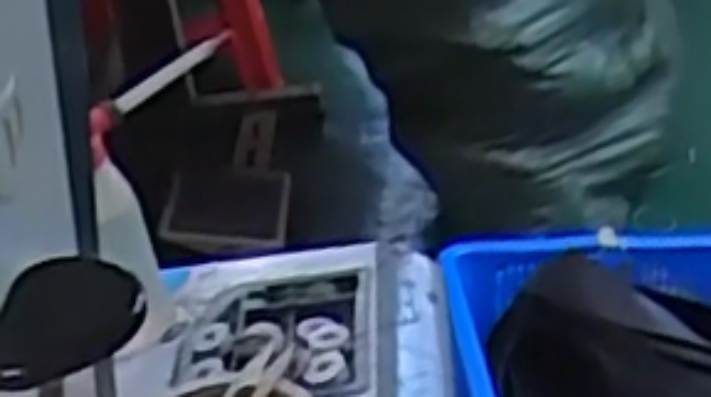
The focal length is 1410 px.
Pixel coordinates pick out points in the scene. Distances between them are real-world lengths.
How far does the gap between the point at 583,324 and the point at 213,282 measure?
28.41 inches

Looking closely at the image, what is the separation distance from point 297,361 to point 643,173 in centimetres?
151.7

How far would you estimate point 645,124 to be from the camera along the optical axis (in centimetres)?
220.0

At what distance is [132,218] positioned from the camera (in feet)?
2.47

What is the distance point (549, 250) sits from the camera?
5.465ft

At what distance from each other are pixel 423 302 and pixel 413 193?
61.86 inches

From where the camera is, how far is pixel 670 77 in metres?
2.28

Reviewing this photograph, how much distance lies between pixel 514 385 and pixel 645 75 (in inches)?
36.33

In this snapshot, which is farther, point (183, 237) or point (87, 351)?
point (183, 237)

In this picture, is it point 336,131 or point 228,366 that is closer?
point 228,366

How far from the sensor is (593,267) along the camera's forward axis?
5.449ft

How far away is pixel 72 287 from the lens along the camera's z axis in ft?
1.44

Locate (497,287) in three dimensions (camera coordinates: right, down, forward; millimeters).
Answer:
(173, 108, 1711)

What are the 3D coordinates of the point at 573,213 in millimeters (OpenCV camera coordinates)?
(332, 22, 2134)

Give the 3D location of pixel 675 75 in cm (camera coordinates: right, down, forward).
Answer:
(52.9, -20.5, 231.0)

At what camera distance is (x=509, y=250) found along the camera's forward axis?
1687 mm

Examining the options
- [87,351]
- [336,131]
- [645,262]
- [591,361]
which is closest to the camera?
[87,351]

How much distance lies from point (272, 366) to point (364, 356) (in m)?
0.05

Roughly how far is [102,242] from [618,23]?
1344 millimetres

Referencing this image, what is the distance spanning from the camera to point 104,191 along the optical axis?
72.5cm

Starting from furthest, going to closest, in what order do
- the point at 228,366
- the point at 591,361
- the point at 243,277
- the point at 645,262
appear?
the point at 645,262 > the point at 591,361 > the point at 243,277 > the point at 228,366

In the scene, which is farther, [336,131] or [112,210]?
[336,131]

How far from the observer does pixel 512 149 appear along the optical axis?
2.02m
